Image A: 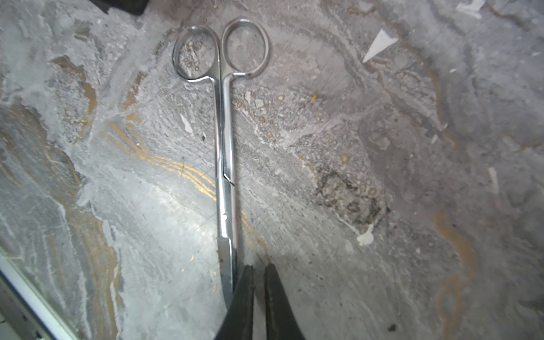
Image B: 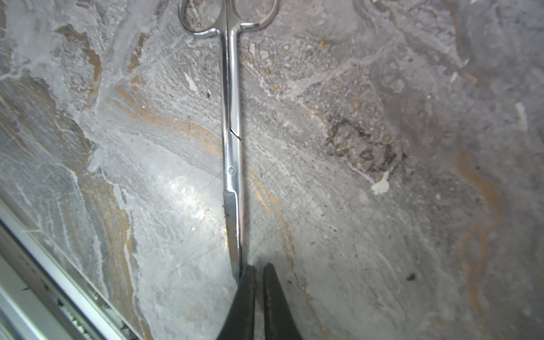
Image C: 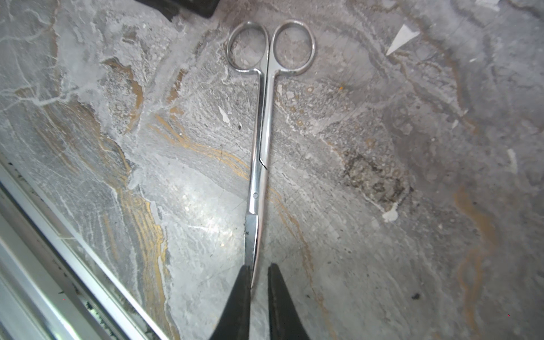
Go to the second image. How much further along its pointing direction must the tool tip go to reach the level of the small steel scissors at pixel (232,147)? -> about 3.3 cm
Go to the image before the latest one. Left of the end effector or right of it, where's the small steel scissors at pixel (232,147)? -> left
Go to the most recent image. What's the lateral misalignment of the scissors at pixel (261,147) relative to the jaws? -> right: 0.3 cm
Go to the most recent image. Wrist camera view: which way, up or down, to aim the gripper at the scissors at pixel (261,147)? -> up
